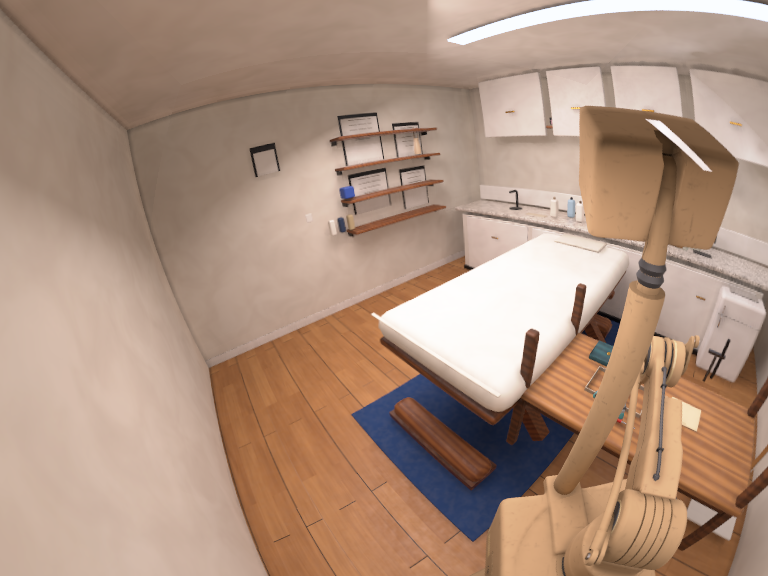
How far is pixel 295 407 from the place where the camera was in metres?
2.374

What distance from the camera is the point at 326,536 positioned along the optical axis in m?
1.324

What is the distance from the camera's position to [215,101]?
2241 mm

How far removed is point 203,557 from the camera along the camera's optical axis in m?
0.683

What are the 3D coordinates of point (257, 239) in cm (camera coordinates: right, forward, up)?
(-135.4, 299.4, 51.9)

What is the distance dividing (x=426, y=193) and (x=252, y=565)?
4361 mm

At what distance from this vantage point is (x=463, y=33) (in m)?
1.600

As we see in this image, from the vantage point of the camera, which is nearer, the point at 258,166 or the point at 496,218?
the point at 258,166

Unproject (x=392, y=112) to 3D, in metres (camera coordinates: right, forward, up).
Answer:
(0.109, 3.402, 2.250)

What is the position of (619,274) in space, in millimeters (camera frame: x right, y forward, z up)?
(1820, 1823, 104)

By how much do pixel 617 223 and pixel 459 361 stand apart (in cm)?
113.4

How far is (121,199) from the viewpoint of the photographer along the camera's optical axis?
1.541m

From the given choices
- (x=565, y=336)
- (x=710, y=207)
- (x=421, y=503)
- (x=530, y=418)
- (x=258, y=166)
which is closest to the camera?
(x=710, y=207)

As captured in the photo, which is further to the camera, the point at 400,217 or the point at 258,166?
the point at 400,217

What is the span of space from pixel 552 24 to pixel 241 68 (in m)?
2.317

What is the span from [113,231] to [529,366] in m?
2.359

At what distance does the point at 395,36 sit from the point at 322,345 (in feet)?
9.856

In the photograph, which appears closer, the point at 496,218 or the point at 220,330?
the point at 220,330

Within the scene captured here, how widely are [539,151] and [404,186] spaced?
78.80 inches

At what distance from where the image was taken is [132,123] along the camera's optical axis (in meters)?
1.765

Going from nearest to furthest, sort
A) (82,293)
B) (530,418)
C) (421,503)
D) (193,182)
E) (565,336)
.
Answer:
(82,293), (565,336), (421,503), (530,418), (193,182)

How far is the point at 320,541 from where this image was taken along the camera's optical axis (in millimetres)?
1293

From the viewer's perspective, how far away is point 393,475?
66.65 inches
